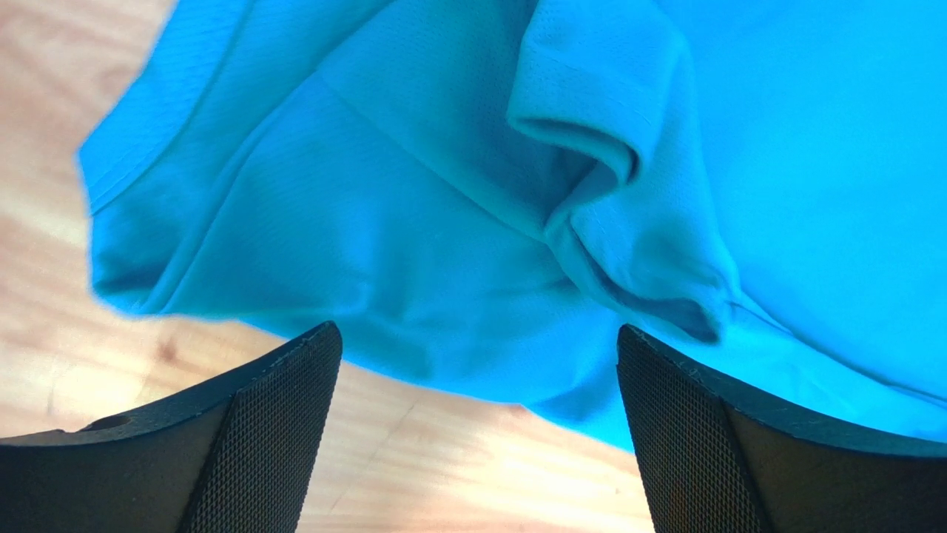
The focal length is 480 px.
[INFO] distance from fingertips to the rumpled sleeve near [623, 167]: 2.6 inches.
